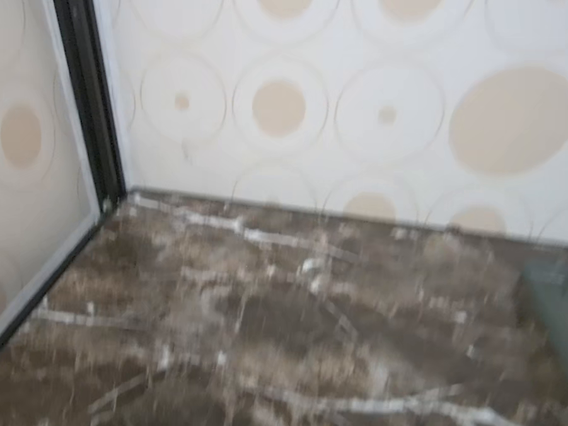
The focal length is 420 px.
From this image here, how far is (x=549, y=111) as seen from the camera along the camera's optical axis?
0.441 m

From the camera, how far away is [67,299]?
35.2 cm

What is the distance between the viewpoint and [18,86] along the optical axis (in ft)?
1.230

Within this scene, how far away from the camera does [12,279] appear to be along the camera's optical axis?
0.390 meters

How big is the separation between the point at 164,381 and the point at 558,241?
0.432 m

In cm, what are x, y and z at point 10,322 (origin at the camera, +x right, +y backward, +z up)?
(-27.3, -38.5, -10.3)

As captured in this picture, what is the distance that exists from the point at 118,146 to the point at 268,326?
302mm

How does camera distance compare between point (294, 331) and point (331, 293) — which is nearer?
point (294, 331)

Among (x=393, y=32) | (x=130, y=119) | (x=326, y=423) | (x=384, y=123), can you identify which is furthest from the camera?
(x=130, y=119)

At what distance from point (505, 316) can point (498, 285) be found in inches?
1.43

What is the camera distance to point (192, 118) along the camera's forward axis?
48.7 cm

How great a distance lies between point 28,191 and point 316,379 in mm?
328

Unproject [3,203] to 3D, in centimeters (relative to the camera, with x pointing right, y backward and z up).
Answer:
(-26.8, -37.0, 0.8)

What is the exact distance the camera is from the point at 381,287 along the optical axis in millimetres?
394

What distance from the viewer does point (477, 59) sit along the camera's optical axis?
0.425m

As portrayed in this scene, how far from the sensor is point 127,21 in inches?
17.39

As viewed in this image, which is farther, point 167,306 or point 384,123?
point 384,123

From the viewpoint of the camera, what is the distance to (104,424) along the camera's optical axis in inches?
10.48

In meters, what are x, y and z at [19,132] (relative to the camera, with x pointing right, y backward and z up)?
(-0.259, -0.382, 0.074)

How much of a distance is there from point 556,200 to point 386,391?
11.62 inches

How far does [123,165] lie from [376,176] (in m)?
0.311

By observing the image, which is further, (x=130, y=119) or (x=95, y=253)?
(x=130, y=119)

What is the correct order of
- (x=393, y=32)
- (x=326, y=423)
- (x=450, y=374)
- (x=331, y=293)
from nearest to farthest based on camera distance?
(x=326, y=423)
(x=450, y=374)
(x=331, y=293)
(x=393, y=32)
